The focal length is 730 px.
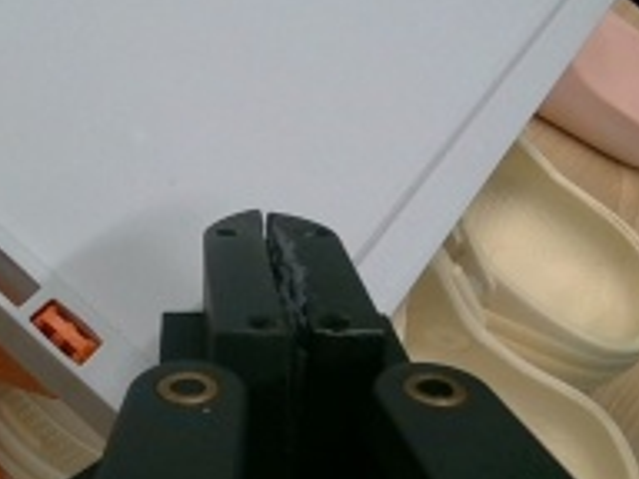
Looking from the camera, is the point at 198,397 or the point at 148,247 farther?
the point at 148,247

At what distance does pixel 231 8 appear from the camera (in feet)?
0.465

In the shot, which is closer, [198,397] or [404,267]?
[198,397]

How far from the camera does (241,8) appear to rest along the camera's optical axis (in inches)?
5.62

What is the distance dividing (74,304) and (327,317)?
39mm

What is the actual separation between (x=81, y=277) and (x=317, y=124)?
2.17 inches

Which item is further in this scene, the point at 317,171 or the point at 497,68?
the point at 497,68

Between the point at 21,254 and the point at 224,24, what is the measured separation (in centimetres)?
6.4

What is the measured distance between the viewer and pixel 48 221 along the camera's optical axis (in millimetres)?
105

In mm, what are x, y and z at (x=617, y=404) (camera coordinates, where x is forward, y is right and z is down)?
(364, 137, 78)

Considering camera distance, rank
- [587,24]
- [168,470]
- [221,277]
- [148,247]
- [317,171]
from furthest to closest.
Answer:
[587,24] → [317,171] → [148,247] → [221,277] → [168,470]

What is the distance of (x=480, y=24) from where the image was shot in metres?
0.170

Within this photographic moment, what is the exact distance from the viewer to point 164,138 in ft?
0.397

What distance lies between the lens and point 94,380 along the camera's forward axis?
0.094 m

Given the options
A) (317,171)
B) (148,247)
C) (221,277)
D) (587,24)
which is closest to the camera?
(221,277)

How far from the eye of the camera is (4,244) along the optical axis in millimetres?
97

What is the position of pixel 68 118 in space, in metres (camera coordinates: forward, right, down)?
(0.115, -0.041, -0.020)

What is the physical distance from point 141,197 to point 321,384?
0.164 ft

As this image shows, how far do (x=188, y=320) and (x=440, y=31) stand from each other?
101 millimetres

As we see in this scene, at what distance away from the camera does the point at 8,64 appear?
11.5 cm

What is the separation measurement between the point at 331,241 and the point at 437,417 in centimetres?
3.2

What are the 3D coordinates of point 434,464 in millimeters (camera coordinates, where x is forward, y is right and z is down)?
(64, 10, 19)

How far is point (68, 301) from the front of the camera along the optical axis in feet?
0.319
